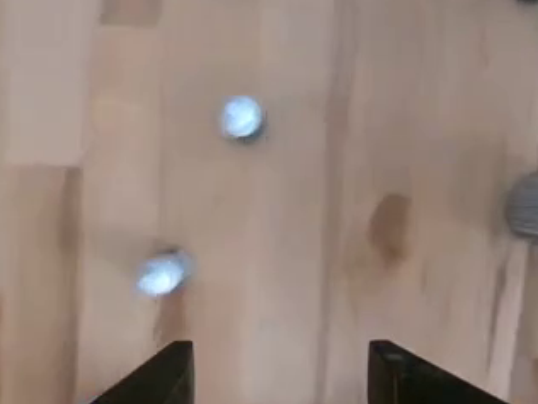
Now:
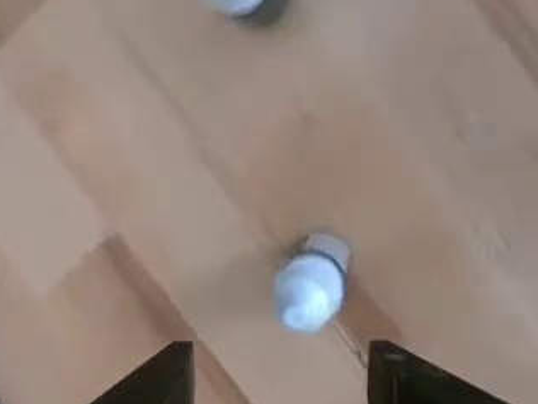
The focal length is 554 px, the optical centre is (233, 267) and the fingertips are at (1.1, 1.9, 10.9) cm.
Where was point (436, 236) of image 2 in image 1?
[234, 295]
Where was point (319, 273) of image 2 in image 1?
[172, 270]
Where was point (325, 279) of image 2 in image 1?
[173, 275]
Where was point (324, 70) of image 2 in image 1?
[244, 184]
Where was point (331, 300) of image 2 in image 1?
[170, 285]
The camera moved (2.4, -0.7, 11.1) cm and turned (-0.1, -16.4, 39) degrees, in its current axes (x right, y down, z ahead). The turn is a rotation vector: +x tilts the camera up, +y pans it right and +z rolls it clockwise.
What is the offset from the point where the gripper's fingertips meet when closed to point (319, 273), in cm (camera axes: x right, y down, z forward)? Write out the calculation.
Same point in image 1: (172, 270)
Lens distortion: small
Corrected for the turn = (172, 270) rotated by (0.1, 16.4, -39) degrees = (335, 255)
Disparity in y = 255 - 273 = -18 px
Pixels from centre = 255 - 267 = -12 px
Depth = (focal length * move down - pixels from centre * move ahead) / disparity = (554 * (-0.7) - (-12) * 11.1) / (-18) = (-387.8 - (-133.2)) / (-18) = -254.6 / (-18) = 14.1 cm
Right of the camera = (x - centre x) * depth / focal length = (319 - 233) * 14.1 / 554 = 2.2 cm
Down from the camera = (y - centre y) * depth / focal length = (273 - 267) * 14.1 / 554 = 0.2 cm
From the fingertips = (right, down, depth) - fingertips = (2.2, 0.2, 14.1) - (1.1, 1.9, 10.9) = (1.1, -1.7, 3.2) cm
Between the fingers? no
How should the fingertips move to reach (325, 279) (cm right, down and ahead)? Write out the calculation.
Same point in image 1: (173, 275)
Lens distortion: small, but the shift is too small to rely on once the turn is undone
Estimated depth: about 13.6 cm
Right of the camera = (x - centre x) * depth / focal length = (325 - 233) * 13.6 / 554 = 2.3 cm
Down from the camera = (y - centre y) * depth / focal length = (279 - 267) * 13.6 / 554 = 0.3 cm
From the fingertips = (right, down, depth) - fingertips = (2.3, 0.3, 13.6) - (1.1, 1.9, 10.9) = (1.2, -1.6, 2.7) cm
Between the fingers? no
